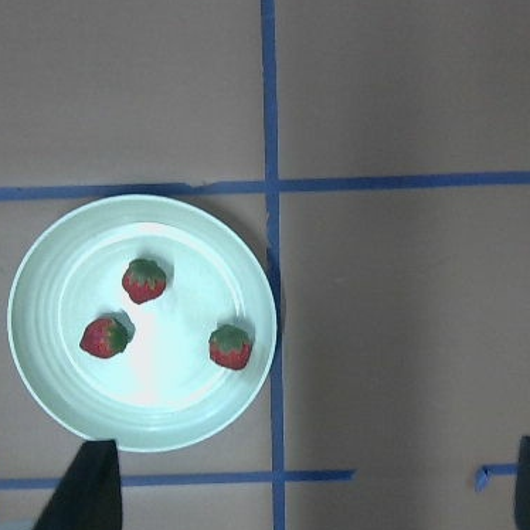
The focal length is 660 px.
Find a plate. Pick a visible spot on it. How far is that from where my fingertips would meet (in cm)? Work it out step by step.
Where the fingertips would meet: pixel (316, 457), depth ~ 15.9 cm
Plate: pixel (61, 370), depth ~ 51.1 cm
Ahead = object depth - fingertip depth = 51.1 - 15.9 = 35.2 cm
Right of the fingertips ~ -17.1 cm
Down from the fingertips ~ 1.9 cm
Straight-line distance = sqrt(ahead**2 + right**2 + down**2) = sqrt(35.2**2 + (-17.1)**2 + 1.9**2) = 39.2 cm
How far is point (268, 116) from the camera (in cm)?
48.4
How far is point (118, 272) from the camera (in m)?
0.50
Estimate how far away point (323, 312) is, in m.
0.51
